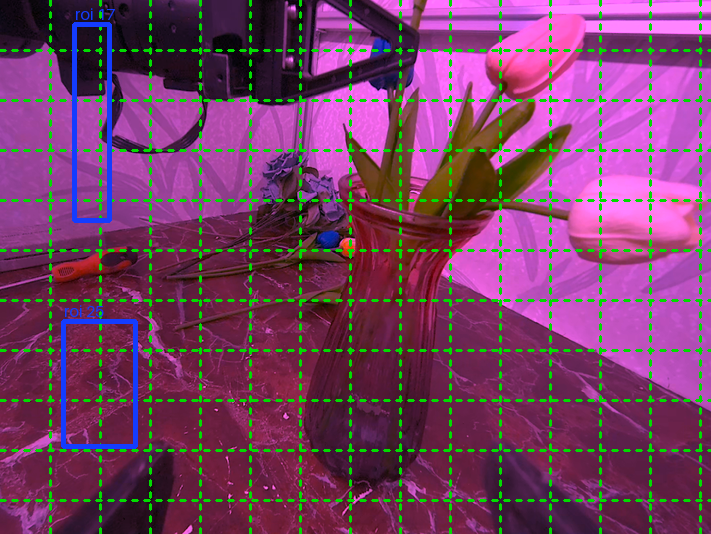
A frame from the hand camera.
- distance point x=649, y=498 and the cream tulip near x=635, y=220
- approximately 31.7 cm
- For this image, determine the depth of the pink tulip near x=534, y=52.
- approximately 18.6 cm
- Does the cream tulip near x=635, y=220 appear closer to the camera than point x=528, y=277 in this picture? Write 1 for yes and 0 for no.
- 1
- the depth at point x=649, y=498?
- approximately 33.6 cm
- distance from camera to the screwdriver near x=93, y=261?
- approximately 44.5 cm
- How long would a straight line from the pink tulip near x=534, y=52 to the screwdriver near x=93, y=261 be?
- approximately 52.9 cm
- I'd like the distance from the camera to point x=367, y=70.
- approximately 18.9 cm
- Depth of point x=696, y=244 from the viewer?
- approximately 14.5 cm
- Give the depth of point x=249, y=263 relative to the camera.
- approximately 56.8 cm
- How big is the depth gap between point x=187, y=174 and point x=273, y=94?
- approximately 54.6 cm
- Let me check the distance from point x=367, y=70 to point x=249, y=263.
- approximately 43.2 cm
